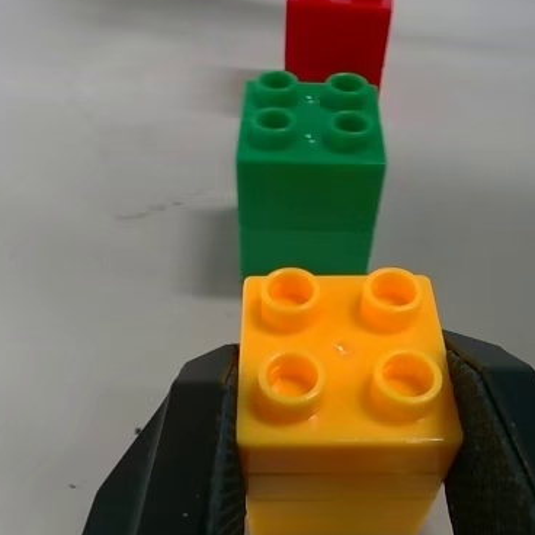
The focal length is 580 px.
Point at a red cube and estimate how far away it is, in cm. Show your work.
Position in the image: (338, 18)
Endpoints: (287, 29), (387, 32)
Size in the image = √((387 − 287)² + (32 − 29)²) = 100 px
Actual size ≈ 3.0 cm
Distance from the camera = focal length × actual size ÷ size in the image = 580 × 3.0 ÷ 100 = 17.4 cm
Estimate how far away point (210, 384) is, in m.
0.080
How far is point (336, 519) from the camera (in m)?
0.101
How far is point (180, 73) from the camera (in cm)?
21.5
